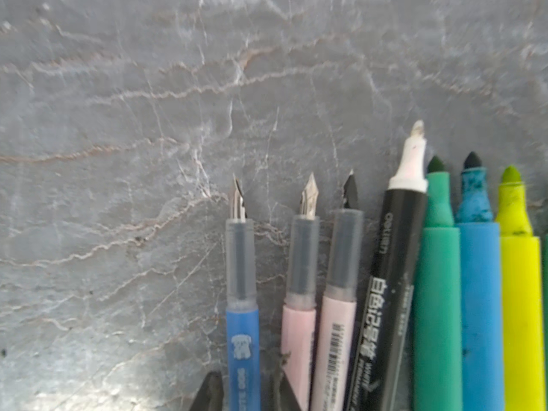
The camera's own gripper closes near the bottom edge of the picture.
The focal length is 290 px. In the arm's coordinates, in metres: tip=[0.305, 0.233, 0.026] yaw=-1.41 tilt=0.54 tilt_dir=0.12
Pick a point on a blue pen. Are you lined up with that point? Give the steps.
Blue pen: pixel (240, 265)
Spot straight below the gripper: (240, 380)
Error right in the picture ~ 0.001 m
Error up in the picture ~ 0.037 m
Picture right, in the arm's axes = (cos(yaw), sin(yaw)) = (cos(-1.41), sin(-1.41)) = (0.160, -0.987)
Picture up, in the arm's axes = (-sin(yaw), cos(yaw)) = (0.987, 0.160)
Move = error right * picture right + error up * picture up = 0.001 * (0.160, -0.987) + 0.037 * (0.987, 0.160) = (0.037, 0.005) m
New position = tip + move = (0.305, 0.233) + (0.037, 0.005) = (0.342, 0.238) m
Length of the move = sqrt(0.037**2 + 0.005**2) = 0.037 m
Lined up (within 0.02 m)? 0.037 >= 0.02, so no
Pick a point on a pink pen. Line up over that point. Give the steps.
Pink pen: pixel (337, 320)
Spot straight below the gripper: (240, 380)
Error right in the picture ~ 0.034 m
Error up in the picture ~ 0.019 m
Picture right, in the arm's axes = (cos(yaw), sin(yaw)) = (cos(-1.41), sin(-1.41)) = (0.160, -0.987)
Picture up, in the arm's axes = (-sin(yaw), cos(yaw)) = (0.987, 0.160)
Move = error right * picture right + error up * picture up = 0.034 * (0.160, -0.987) + 0.019 * (0.987, 0.160) = (0.024, -0.031) m
New position = tip + move = (0.305, 0.233) + (0.024, -0.031) = (0.329, 0.202) m
Length of the move = sqrt(0.024**2 + (-0.031)**2) = 0.039 m
Lined up before moving (within 0.02 m)? 0.039 >= 0.02, so no
